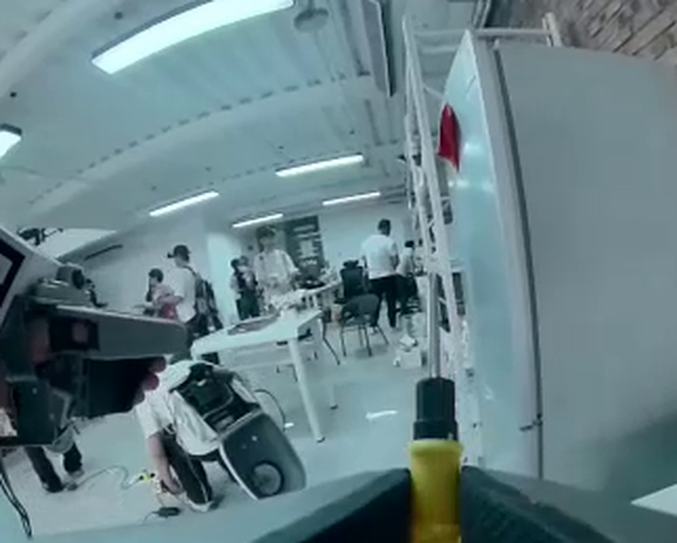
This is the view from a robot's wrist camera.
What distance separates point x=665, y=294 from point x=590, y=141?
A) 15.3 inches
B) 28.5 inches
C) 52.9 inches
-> A
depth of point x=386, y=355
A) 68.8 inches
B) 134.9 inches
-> B
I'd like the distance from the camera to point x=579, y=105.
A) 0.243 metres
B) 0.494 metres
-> B
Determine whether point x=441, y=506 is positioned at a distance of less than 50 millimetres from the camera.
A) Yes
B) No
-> B
